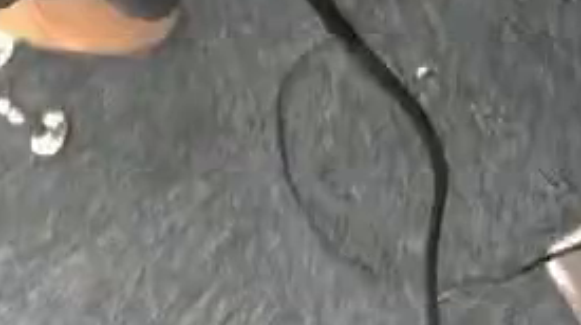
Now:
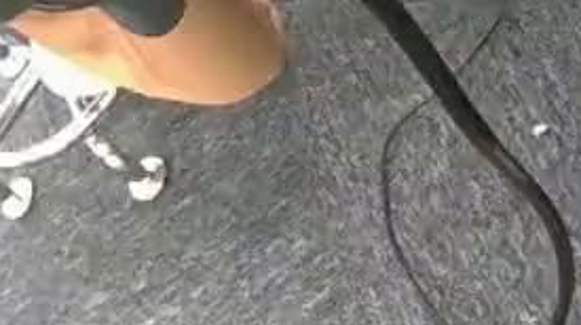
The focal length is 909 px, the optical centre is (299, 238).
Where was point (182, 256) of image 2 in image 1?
[87, 207]
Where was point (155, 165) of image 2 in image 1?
[56, 121]
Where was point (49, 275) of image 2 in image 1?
out of view
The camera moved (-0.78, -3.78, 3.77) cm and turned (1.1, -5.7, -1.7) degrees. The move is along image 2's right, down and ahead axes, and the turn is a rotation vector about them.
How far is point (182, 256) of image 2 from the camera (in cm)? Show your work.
Same point in image 1: (87, 207)
Lens distortion: small
Without the rotation = (87, 207) rotated by (-1.1, 5.7, 1.7) degrees = (181, 220)
Parallax in y = 220 − 256 = -36 px
Pixels from centre = 220 − 238 = -18 px
Depth = (focal length × move down − pixels from centre × move ahead) ÷ parallax = (909 × (-3.78) − (-18) × 3.77) ÷ (-36) = (-3436.02 − (-67.86)) ÷ (-36) = -3368.16 ÷ (-36) = 93.6 cm
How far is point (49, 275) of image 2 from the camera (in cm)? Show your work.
Same point in image 1: out of view, so can't triangulate
Depth ≈ 104.4 cm
